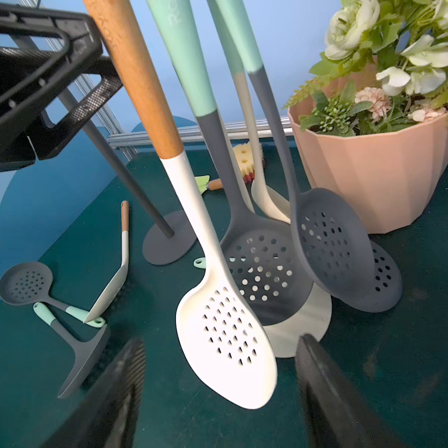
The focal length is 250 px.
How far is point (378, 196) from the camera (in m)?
0.31
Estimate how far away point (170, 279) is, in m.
0.48
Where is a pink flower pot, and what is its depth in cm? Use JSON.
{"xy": [384, 170], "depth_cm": 28.1}
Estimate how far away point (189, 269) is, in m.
0.48
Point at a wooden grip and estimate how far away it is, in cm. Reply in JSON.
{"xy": [113, 14], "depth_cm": 12.1}
